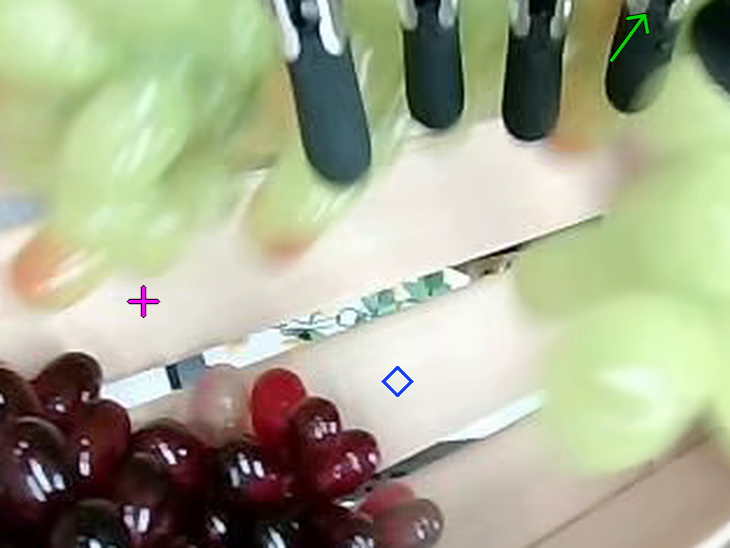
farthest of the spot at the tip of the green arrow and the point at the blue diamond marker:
point at the blue diamond marker
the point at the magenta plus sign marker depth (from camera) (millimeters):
298
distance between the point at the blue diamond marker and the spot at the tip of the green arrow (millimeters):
218
